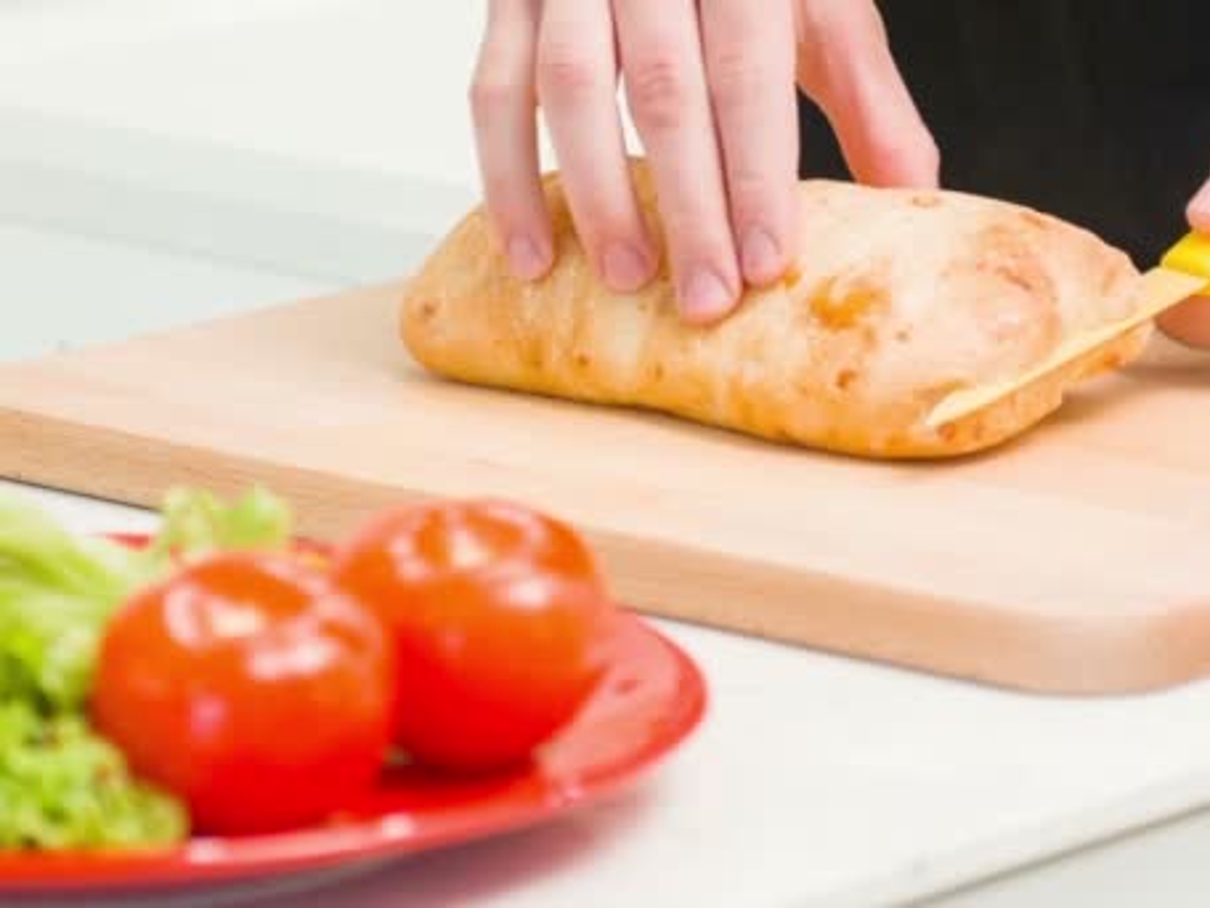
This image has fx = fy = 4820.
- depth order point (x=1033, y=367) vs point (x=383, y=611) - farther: Point (x=1033, y=367).
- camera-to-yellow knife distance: 120.8 cm.
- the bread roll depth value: 118.8 cm.
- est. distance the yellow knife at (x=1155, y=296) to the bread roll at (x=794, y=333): 9.3 cm.
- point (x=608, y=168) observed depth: 120.9 cm.
